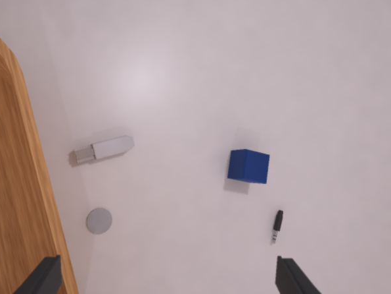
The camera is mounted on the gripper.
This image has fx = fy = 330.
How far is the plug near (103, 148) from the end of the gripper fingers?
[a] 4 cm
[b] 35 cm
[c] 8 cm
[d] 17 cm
d
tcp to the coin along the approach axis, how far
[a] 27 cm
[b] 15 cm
b
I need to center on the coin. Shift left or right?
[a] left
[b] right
a
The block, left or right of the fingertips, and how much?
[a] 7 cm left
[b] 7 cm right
b
